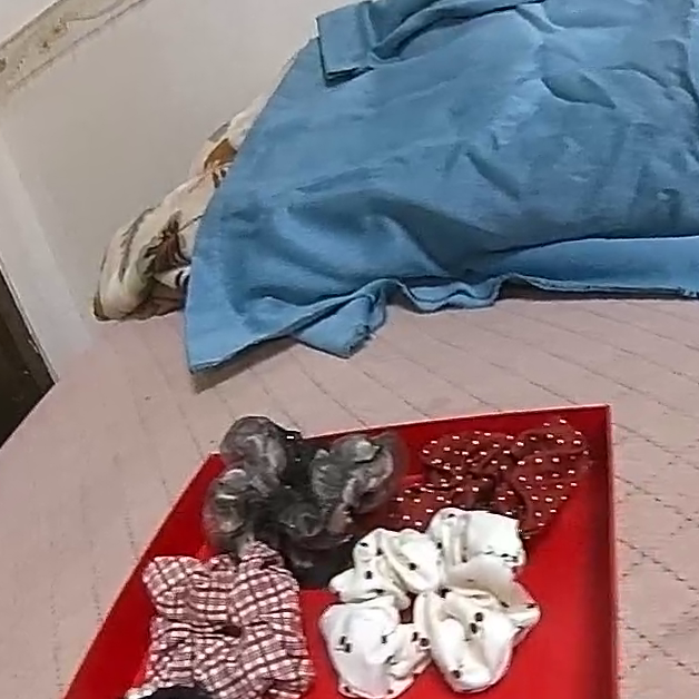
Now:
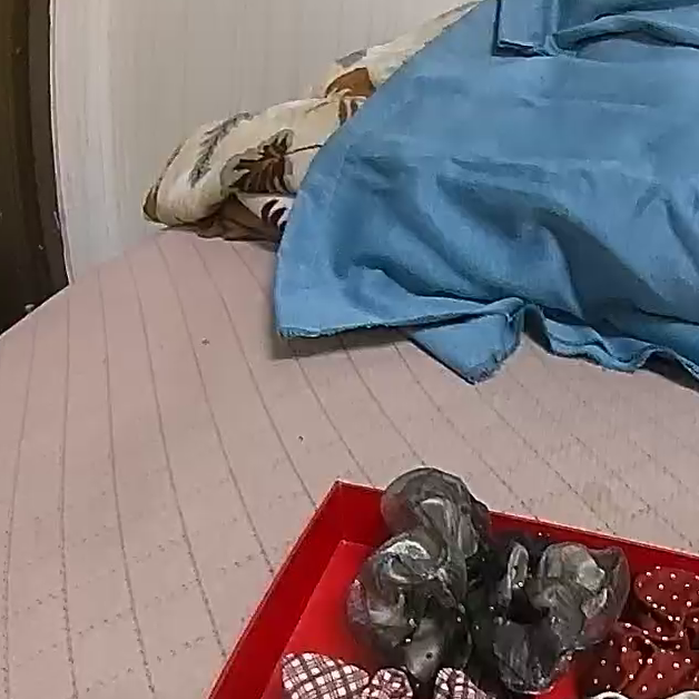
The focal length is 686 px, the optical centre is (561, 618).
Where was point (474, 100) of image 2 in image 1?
[314, 131]
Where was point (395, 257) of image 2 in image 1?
[274, 281]
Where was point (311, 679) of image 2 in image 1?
[159, 572]
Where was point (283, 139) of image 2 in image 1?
[175, 220]
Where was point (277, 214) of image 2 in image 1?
[185, 281]
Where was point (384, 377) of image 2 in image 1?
[279, 377]
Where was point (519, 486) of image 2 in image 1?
[370, 418]
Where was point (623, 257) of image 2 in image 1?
[450, 212]
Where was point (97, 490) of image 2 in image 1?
[73, 524]
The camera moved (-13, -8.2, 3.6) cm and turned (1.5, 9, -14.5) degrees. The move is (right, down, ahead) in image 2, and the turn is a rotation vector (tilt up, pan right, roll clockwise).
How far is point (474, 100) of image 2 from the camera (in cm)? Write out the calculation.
Same point in image 1: (314, 131)
Lens distortion: too large to triangulate
Depth ≈ 49.4 cm
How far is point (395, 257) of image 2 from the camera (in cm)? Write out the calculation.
Same point in image 1: (274, 281)
Lens distortion: too large to triangulate
Depth ≈ 46.7 cm
